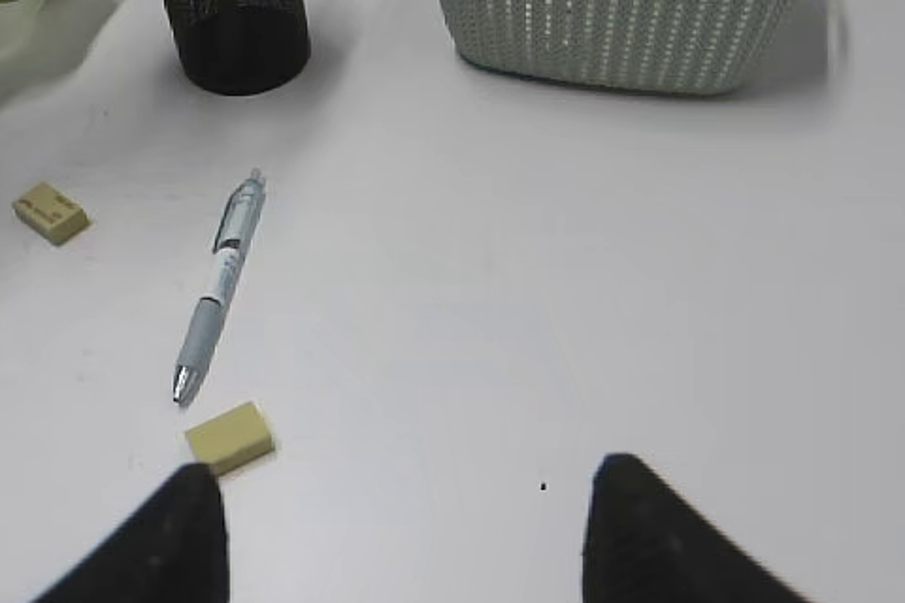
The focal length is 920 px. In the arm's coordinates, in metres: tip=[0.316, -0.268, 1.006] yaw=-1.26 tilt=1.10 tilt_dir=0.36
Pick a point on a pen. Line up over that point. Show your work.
Pen: at (223, 281)
Going straight down, the gripper lands: below the image
Offset right in the image: about -0.097 m
Offset up in the image: about 0.231 m
Image right, in the arm's axes = (cos(yaw), sin(yaw)) = (cos(-1.26), sin(-1.26)) = (0.306, -0.952)
Image up, in the arm's axes = (-sin(yaw), cos(yaw)) = (0.952, 0.306)
Move = offset right * image right + offset up * image up = -0.097 * (0.306, -0.952) + 0.231 * (0.952, 0.306) = (0.190, 0.163) m
New position = tip + move = (0.316, -0.268) + (0.190, 0.163) = (0.506, -0.105) m
Distance to move = sqrt(0.190^2 + 0.163^2) = 0.250 m
Lined up already (within 0.02 m)? 0.250 >= 0.02, so no
